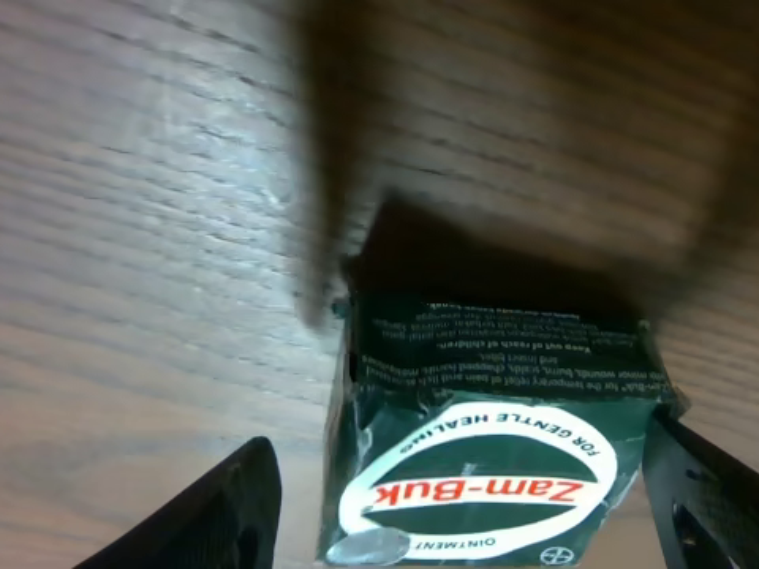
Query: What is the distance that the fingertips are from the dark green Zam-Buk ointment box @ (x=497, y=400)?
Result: About 0.9 inches.
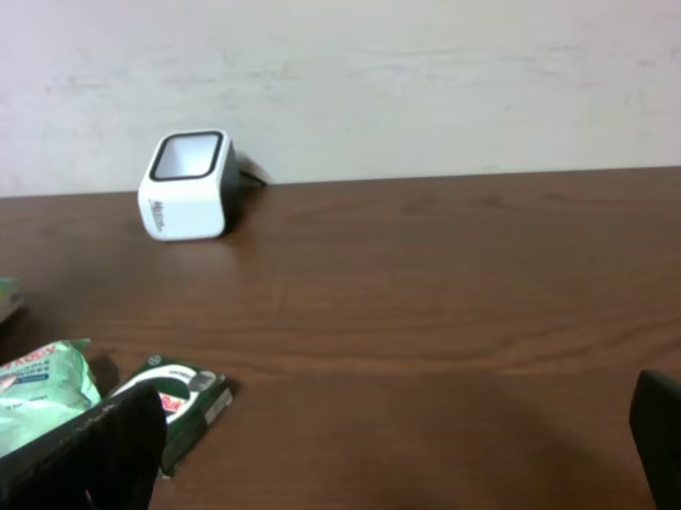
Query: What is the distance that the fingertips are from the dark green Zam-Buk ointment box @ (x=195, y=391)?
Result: About 9.0 inches.
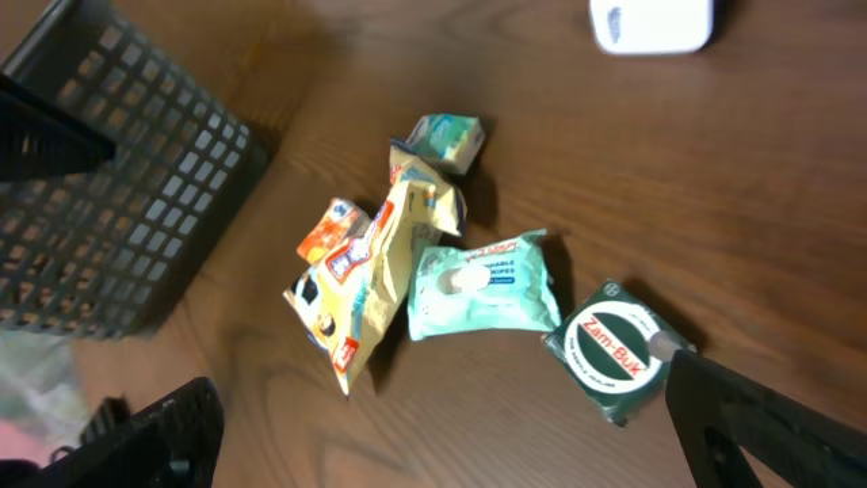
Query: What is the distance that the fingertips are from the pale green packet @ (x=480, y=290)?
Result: About 8.6 inches.
